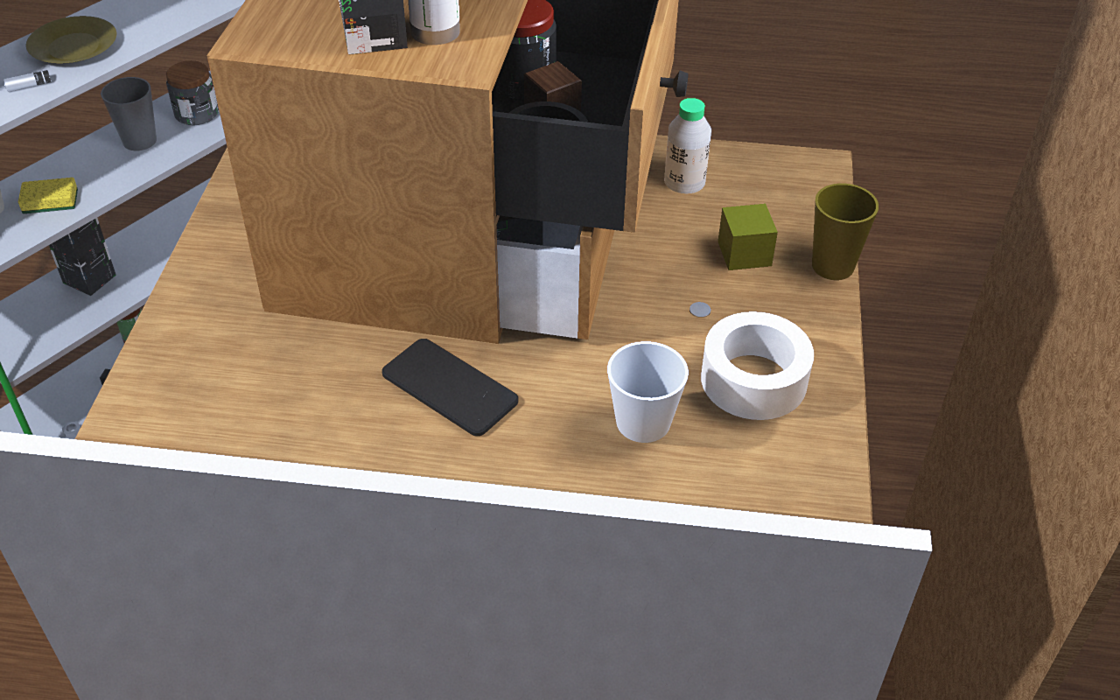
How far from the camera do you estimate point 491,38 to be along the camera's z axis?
4.018 ft

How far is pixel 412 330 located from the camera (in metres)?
1.410

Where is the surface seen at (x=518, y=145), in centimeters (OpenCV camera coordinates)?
(-4.0, -19.9, 122.1)

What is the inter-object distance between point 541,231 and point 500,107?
148mm

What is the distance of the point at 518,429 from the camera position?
1313 millimetres

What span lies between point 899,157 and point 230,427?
2.300 m

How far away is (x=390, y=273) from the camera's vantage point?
53.27 inches

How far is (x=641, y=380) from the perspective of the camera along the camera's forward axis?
1.319 m

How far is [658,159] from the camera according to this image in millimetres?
1639

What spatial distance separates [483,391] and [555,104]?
1.035 ft

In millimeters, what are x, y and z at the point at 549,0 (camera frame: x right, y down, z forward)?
(-13, -404, 1453)

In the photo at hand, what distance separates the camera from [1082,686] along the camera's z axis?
2144 millimetres

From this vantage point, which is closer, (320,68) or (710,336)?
(320,68)

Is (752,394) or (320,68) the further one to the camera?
(752,394)

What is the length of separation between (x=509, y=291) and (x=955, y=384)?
2.843 ft

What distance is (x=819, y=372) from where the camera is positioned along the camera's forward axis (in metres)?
1.374

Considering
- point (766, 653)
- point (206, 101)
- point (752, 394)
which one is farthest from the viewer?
point (206, 101)

